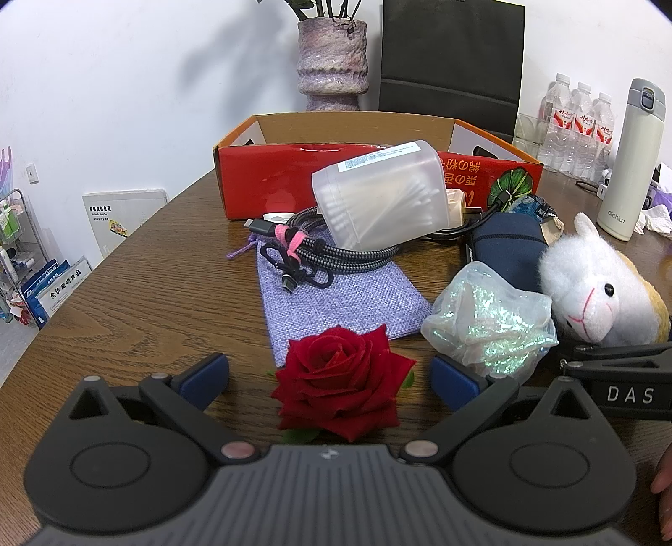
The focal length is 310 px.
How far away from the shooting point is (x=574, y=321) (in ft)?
0.357

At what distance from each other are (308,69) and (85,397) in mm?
554

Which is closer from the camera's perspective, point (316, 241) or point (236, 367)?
point (236, 367)

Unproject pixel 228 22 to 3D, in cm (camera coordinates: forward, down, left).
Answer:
(49.0, -57.7, 22.9)

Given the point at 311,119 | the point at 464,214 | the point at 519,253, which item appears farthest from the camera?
the point at 311,119

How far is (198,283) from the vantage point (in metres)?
0.210

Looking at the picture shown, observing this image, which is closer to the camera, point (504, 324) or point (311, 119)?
point (504, 324)

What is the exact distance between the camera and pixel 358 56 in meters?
0.441

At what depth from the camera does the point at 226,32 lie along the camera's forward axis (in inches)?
19.96

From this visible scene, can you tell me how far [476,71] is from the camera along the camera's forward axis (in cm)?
40.6

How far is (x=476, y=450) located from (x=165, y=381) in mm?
94

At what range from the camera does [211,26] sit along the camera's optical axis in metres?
0.497

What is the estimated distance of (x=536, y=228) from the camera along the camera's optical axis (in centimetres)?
21.5

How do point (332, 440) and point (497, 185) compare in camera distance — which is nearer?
point (332, 440)

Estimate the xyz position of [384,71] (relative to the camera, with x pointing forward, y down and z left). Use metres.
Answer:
(0.442, -0.358, -0.091)

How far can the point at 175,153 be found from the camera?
709mm

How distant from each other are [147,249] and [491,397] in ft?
0.915

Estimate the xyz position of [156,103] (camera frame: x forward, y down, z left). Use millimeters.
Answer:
(625, -462, 454)

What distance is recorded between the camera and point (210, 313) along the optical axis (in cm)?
18.6

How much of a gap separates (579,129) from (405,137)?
1.382ft

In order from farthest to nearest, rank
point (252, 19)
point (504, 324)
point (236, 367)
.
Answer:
point (252, 19) → point (236, 367) → point (504, 324)

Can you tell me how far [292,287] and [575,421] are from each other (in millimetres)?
167

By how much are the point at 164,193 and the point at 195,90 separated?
0.315 m
